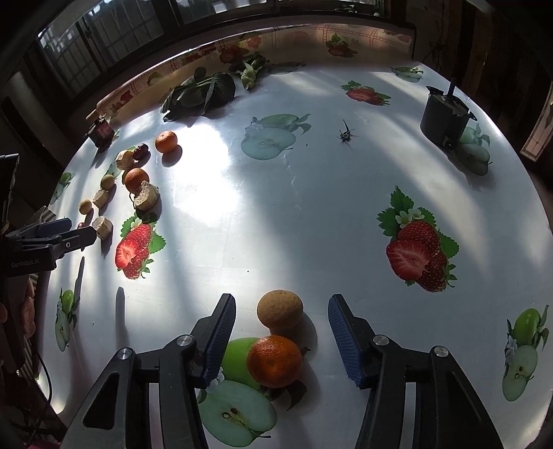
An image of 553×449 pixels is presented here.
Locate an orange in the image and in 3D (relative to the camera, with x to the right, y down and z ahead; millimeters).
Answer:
(275, 361), at (-2, 63, 105)

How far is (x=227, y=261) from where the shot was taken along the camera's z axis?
6.43 inches

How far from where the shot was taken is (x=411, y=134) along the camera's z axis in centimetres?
19.8

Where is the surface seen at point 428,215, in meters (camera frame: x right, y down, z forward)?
(0.133, -0.027, 0.153)

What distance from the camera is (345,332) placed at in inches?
3.37

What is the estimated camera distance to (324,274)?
0.15 metres

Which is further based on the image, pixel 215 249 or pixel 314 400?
pixel 215 249

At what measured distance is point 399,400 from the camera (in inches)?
1.71

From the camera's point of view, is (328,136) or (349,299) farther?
(328,136)

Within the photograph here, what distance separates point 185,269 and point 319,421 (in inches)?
6.14

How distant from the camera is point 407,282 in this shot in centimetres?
13.5

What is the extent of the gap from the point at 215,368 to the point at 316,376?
0.08 meters

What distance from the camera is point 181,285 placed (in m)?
0.16

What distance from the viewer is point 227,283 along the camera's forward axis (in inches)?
6.14

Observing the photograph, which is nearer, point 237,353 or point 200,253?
point 237,353

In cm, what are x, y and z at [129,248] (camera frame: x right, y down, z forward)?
(-15.9, 0.4, 18.6)

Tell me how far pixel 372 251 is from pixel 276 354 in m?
0.10

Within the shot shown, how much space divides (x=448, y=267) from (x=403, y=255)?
0.146 ft

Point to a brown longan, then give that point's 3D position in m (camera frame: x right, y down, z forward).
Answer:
[280, 309], at (0.001, 0.038, 0.121)
